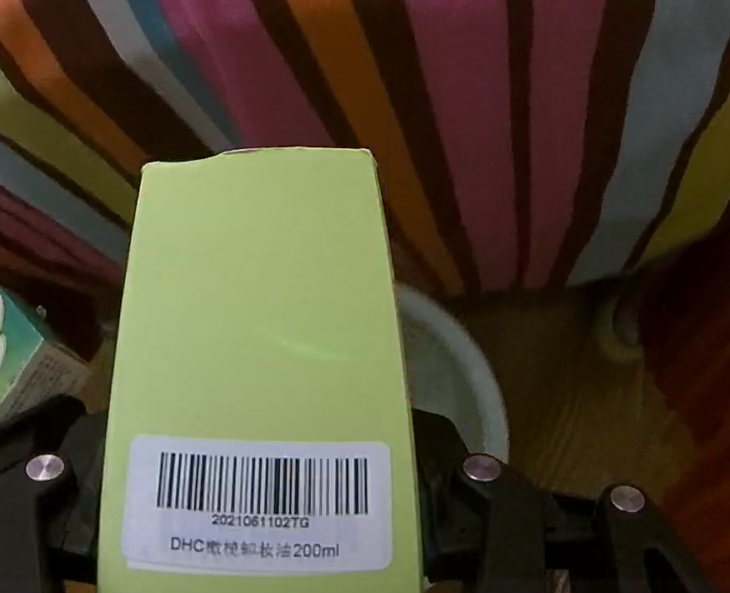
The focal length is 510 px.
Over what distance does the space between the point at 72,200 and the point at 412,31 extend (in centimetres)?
18.0

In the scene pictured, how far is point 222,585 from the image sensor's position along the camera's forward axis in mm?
66

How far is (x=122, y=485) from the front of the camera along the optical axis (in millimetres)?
70

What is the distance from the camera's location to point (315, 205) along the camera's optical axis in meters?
0.099

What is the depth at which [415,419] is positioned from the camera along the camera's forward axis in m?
0.102

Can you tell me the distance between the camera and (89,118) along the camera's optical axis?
15.3cm

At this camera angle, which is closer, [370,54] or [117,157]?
[370,54]

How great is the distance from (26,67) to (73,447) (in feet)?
0.412

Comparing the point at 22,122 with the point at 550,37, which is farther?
the point at 22,122

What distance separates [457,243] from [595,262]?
0.345ft

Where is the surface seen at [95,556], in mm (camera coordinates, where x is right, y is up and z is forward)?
(-39, -42, 64)

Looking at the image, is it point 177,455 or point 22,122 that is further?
point 22,122

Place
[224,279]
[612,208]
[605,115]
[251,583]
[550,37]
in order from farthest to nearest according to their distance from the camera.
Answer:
[612,208] > [605,115] > [550,37] > [224,279] > [251,583]

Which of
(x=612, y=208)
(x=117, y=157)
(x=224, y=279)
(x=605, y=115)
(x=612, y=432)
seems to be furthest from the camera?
(x=612, y=432)

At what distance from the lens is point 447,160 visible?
0.590 feet

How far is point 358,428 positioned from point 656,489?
1.808 feet

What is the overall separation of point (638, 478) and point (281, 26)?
56.1 cm

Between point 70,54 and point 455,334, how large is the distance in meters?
0.257

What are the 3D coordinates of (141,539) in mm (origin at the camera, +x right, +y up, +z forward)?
(-32, -38, 67)

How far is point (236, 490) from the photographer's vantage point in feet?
0.240

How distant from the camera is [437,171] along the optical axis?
0.617 feet

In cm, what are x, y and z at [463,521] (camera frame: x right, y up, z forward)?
(1.8, -3.8, 8.0)

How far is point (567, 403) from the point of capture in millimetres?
508
